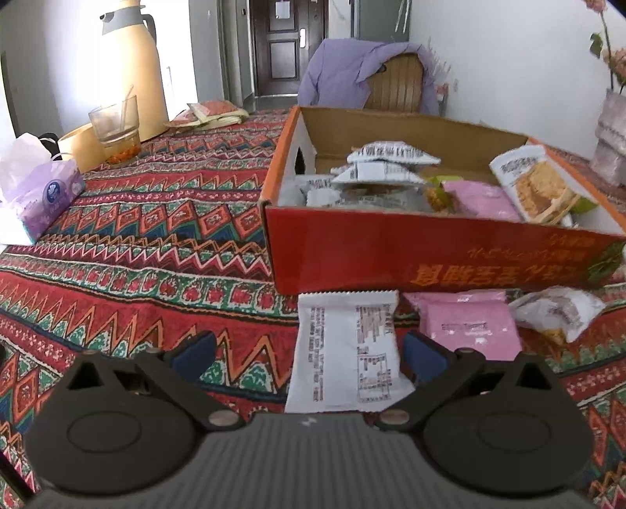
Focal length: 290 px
What's the length of the vector from point column 234, row 18 to point column 436, row 131? Answer in meters. A rough figure will do.

4.00 m

What distance is point column 75, row 367 from the camera at? Answer in meters. A rough figure will do.

0.06 m

For point column 513, row 209 and point column 436, row 131, which is farther from the camera?

point column 436, row 131

